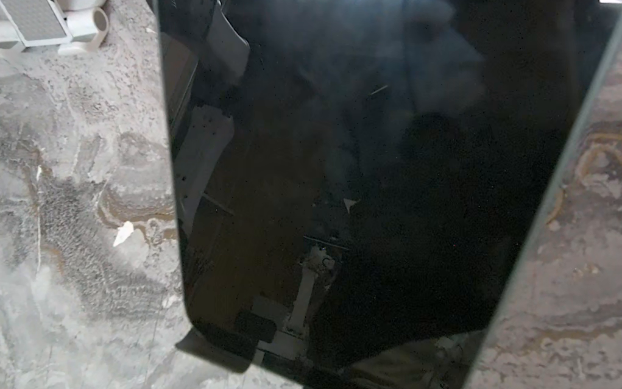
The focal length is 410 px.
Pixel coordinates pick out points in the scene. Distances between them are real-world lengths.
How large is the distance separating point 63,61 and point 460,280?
8.74 inches

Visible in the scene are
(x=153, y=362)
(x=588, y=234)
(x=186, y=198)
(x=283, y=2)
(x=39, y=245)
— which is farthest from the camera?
(x=39, y=245)

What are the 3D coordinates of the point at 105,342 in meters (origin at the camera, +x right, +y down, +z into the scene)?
(-0.093, 0.062, 0.177)

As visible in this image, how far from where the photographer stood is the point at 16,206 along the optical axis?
20.1cm

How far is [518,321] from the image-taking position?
5.58 inches

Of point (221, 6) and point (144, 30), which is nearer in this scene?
point (221, 6)

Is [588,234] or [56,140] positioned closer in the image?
[588,234]

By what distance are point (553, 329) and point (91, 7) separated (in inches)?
9.30

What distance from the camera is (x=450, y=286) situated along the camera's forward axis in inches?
3.06

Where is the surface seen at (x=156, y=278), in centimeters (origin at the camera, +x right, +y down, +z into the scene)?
(-6.9, 3.5, 17.6)

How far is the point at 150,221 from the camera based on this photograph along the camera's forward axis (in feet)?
0.595

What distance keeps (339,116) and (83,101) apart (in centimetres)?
18.0

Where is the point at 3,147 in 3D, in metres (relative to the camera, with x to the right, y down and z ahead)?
(-0.166, -0.024, 0.210)

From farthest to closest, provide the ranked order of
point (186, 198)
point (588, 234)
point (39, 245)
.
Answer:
point (39, 245)
point (588, 234)
point (186, 198)

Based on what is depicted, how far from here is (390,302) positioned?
84 millimetres

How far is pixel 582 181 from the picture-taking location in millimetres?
145

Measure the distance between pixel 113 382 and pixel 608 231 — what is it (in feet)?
0.649

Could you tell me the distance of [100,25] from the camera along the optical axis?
0.202m

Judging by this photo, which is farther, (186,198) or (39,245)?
(39,245)

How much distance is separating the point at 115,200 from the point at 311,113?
147 mm

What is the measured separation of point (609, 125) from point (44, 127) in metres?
0.248

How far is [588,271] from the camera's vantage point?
14.0cm

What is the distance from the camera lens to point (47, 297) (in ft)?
0.617
